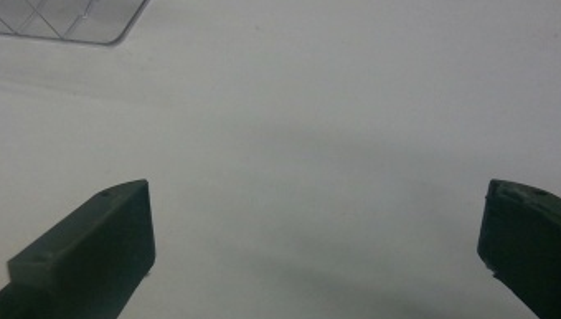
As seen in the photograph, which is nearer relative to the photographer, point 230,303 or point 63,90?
point 230,303

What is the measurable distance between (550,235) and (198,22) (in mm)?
203

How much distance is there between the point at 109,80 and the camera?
206 millimetres

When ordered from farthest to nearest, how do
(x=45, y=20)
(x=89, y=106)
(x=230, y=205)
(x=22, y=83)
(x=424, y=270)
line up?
1. (x=45, y=20)
2. (x=22, y=83)
3. (x=89, y=106)
4. (x=230, y=205)
5. (x=424, y=270)

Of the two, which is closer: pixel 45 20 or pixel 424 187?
pixel 424 187

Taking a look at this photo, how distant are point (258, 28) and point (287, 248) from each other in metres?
0.13

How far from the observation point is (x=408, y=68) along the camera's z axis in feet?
0.56

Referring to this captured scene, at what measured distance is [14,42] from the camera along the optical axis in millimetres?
244

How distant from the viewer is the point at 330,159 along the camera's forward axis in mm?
154

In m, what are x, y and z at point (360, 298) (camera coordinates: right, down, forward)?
(0.028, 0.049, 0.124)

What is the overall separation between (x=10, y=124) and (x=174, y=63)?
100 mm

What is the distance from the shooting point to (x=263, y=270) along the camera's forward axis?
13.6cm

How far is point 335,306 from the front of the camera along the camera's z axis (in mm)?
125

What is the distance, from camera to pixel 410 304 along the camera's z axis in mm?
121

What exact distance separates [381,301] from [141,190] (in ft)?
0.29

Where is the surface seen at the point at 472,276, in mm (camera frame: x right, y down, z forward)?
(66, 40, 121)

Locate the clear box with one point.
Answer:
(63,5)

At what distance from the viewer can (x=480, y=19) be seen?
0.580 feet
